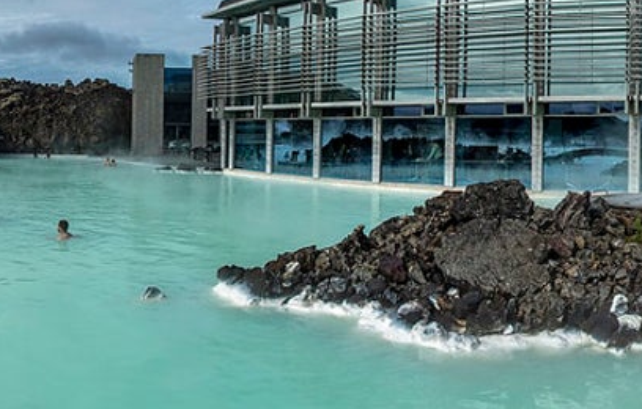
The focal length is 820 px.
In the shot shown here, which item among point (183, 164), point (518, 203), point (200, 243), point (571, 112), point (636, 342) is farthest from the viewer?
point (183, 164)

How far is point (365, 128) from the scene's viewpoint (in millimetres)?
32678

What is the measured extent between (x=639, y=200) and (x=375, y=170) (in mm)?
16911

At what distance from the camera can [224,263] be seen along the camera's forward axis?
14.7 metres

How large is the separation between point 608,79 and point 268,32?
50.9ft

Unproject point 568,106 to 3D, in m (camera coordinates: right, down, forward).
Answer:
(8.20, -3.30, 27.52)

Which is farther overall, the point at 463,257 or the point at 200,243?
the point at 200,243

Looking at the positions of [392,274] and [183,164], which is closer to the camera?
[392,274]

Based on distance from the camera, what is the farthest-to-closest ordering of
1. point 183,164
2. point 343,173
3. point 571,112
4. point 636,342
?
point 183,164
point 343,173
point 571,112
point 636,342

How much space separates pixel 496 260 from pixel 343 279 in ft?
6.69

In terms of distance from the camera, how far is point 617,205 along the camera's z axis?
14312mm

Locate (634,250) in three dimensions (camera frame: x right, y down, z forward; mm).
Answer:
(4106, 583, 11104)

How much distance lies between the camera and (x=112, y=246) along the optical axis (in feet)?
54.2

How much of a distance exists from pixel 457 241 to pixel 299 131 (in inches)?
971

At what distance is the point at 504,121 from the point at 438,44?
3551mm

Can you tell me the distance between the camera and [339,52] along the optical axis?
106 feet

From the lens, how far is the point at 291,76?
34917 millimetres

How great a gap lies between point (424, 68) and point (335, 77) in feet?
14.2

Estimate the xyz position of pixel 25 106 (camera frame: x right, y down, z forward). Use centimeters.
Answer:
(-2343, -781, 6413)

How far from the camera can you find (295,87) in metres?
34.3

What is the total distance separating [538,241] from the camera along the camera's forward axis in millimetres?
11319

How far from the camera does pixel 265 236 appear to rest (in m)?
18.0

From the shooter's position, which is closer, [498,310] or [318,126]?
[498,310]
